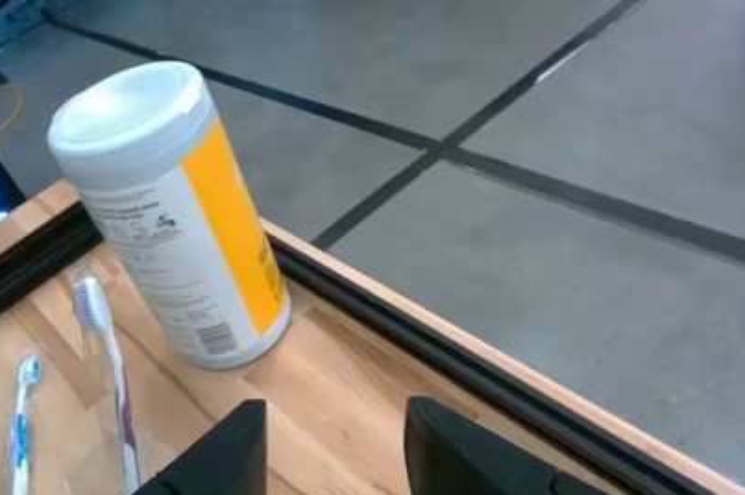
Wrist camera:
What lateral offset do the fingertips have to make up to be aligned with the yellow label at (235, 222)?
Answer: Left 48 millimetres
Estimate how much forward motion is left before the fingertips draw level with the yellow label at (235, 222).
Answer: About 315 millimetres
